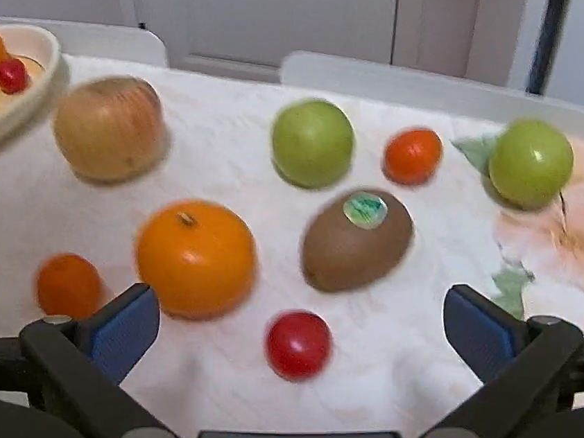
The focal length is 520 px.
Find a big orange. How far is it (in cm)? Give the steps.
Position in the image: (196, 256)
Opposite edges: (136, 259), (257, 259)
Apparent size = 257 − 136 = 121 px
Actual size ≈ 6.0 cm
Distance from the camera = focal length × actual size / apparent size = 520 × 6.0 / 121 = 25.8 cm
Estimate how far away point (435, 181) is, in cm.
33.5
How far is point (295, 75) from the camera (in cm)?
39.8
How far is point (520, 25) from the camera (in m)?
0.386
